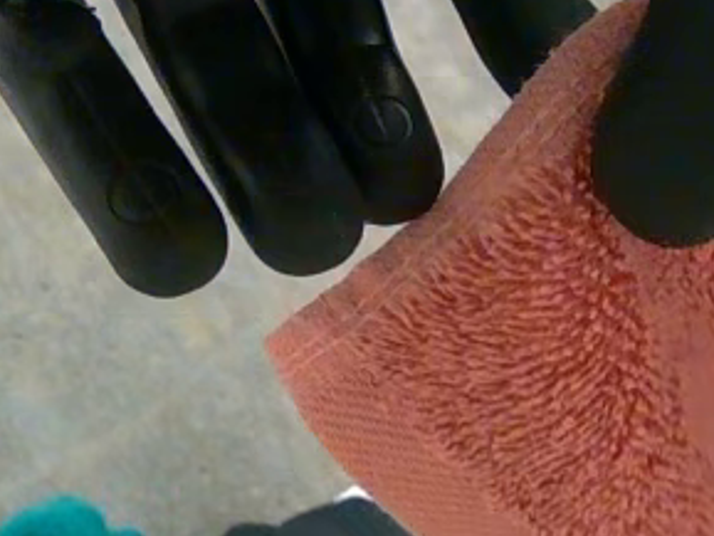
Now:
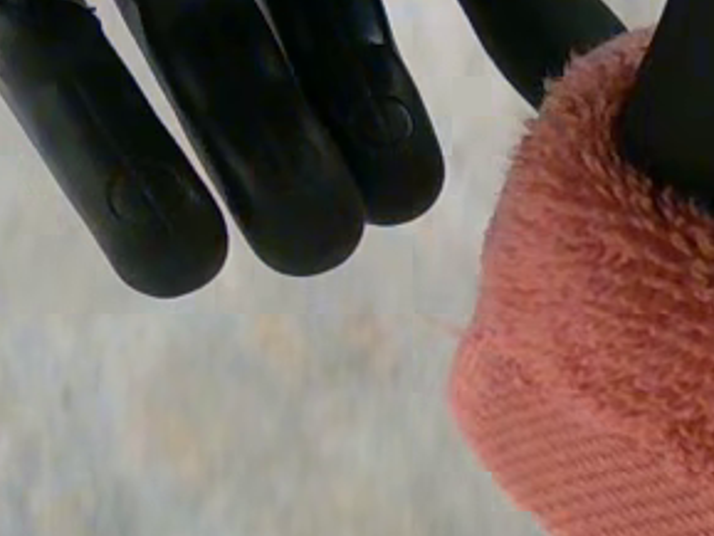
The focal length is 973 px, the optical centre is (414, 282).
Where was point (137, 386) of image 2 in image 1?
out of view
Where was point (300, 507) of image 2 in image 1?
out of view
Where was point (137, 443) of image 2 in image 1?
out of view
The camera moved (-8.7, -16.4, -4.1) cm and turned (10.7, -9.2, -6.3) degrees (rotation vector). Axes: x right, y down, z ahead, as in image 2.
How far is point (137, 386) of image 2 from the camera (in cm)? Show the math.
Same point in image 1: out of view, so can't triangulate
Depth by eye ≈ 64.1 cm
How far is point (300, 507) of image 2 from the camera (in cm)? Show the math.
Same point in image 1: out of view, so can't triangulate
Depth by eye ≈ 64.2 cm
